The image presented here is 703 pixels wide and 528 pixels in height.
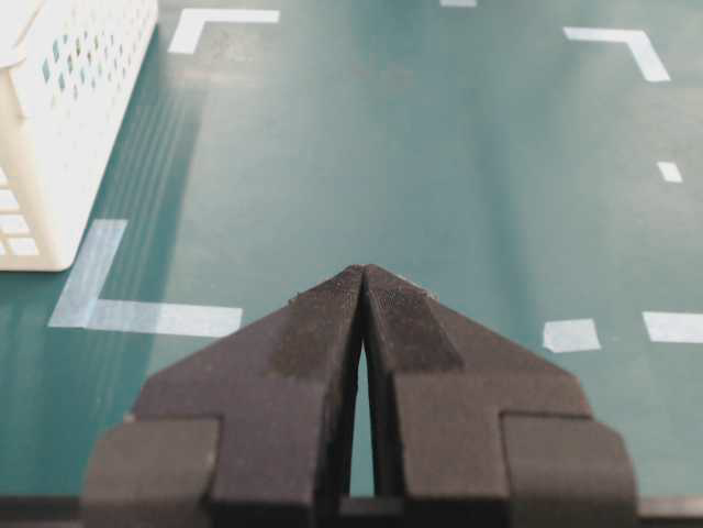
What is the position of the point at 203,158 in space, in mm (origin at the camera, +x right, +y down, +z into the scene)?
(-79, -59, 409)

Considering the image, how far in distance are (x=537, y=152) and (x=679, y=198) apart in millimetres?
85

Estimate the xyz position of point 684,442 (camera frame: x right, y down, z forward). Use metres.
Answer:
(0.147, 0.078, 0.295)

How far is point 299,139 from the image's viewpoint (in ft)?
1.400

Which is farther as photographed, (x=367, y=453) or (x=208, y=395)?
(x=367, y=453)

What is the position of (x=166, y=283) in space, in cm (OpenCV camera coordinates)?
(-8.4, 1.2, 34.2)

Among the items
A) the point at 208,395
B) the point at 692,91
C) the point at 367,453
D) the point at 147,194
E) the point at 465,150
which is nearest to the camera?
the point at 208,395

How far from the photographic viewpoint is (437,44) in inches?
20.21

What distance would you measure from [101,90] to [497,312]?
24.0 cm

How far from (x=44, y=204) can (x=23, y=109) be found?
5.3cm

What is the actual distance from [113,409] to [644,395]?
23.1 cm

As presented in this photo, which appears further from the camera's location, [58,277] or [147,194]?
[147,194]

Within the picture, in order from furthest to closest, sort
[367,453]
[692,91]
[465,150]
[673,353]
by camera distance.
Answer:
[692,91] > [465,150] > [673,353] > [367,453]

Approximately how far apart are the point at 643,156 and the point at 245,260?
255mm

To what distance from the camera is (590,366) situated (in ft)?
1.049

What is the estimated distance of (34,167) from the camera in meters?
0.295

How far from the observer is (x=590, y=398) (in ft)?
1.003

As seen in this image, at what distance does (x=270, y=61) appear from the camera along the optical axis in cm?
48.7

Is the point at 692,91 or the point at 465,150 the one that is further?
the point at 692,91

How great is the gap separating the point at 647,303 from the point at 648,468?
93 millimetres

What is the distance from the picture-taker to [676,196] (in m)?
0.407

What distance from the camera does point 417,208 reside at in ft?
1.274

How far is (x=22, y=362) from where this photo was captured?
30.7cm
